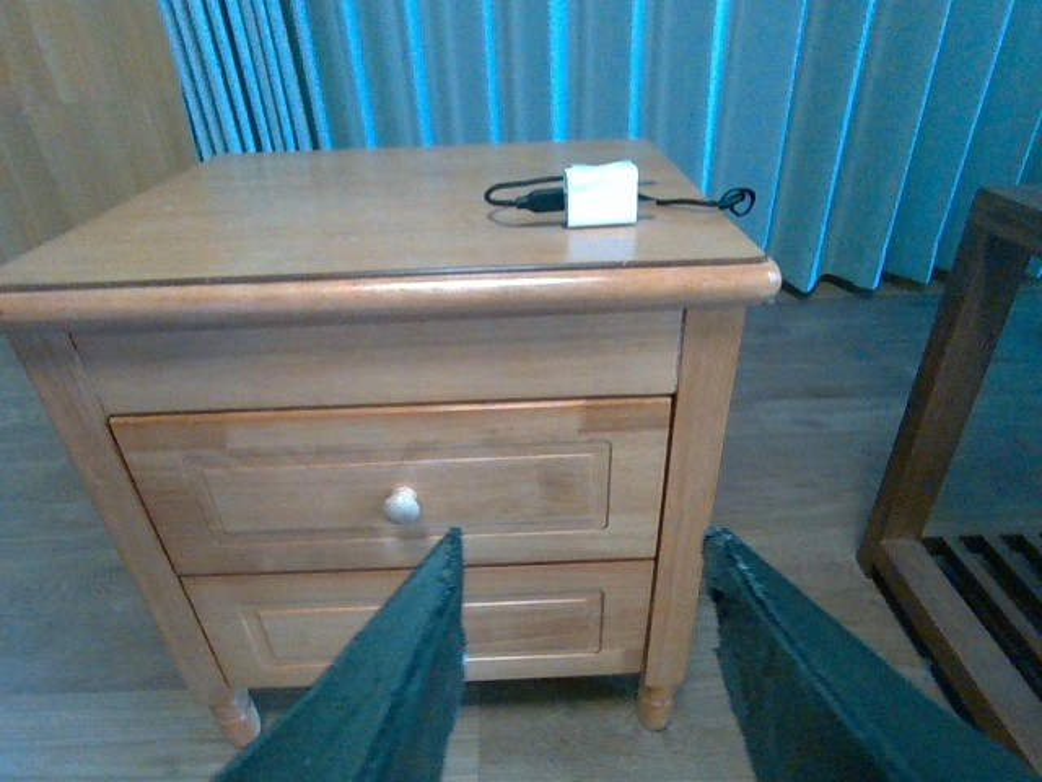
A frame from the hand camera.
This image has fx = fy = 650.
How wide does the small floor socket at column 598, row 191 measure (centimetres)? about 4.6 centimetres
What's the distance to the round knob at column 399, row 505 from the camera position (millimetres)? about 448 millimetres
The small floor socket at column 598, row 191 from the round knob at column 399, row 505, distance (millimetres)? about 249 millimetres
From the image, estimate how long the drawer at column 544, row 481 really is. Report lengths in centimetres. about 37.0 centimetres
